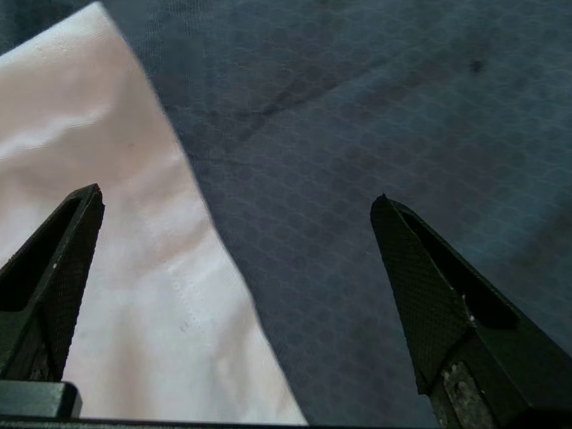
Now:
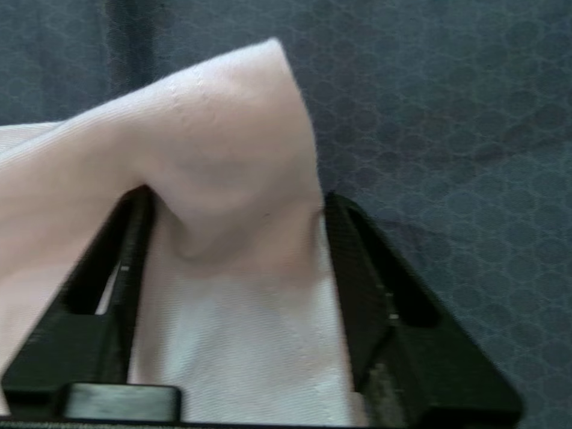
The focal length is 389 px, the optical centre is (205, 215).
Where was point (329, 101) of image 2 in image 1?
[172, 79]
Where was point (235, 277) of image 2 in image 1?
[110, 197]
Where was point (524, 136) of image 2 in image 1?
[289, 98]
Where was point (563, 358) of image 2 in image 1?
[318, 232]
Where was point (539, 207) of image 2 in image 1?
[300, 141]
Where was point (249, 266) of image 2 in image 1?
[119, 189]
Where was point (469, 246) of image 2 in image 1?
[263, 169]
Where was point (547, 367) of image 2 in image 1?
[310, 239]
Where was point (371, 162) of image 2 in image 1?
[201, 119]
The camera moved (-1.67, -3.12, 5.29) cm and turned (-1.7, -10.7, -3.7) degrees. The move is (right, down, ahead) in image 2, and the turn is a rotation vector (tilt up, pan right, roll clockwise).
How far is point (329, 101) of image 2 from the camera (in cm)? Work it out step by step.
Match in image 1: (172, 79)
Lens distortion: small
With the camera's turn undone = (172, 79) rotated by (1.7, 10.7, 3.7) degrees = (254, 66)
Parallax in x = 254 − 329 = -75 px
Pixels from centre = 254 − 205 = 49 px
Depth = (focal length × move right − pixels from centre × move ahead) ÷ parallax = (389 × (-1.67) − 49 × 5.29) ÷ (-75) = (-649.63 − 259.21) ÷ (-75) = -908.84 ÷ (-75) = 12.1 cm
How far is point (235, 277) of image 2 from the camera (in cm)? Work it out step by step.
Match in image 1: (110, 197)
Lens distortion: small
With the camera's turn undone = (110, 197) rotated by (1.7, 10.7, 3.7) degrees = (186, 182)
Parallax in y = 182 − 277 = -95 px
Pixels from centre = 182 − 215 = -33 px
Depth = (focal length × move down − pixels from centre × move ahead) ÷ parallax = (389 × (-3.12) − (-33) × 5.29) ÷ (-95) = (-1213.68 − (-174.57)) ÷ (-95) = -1039.11 ÷ (-95) = 10.9 cm
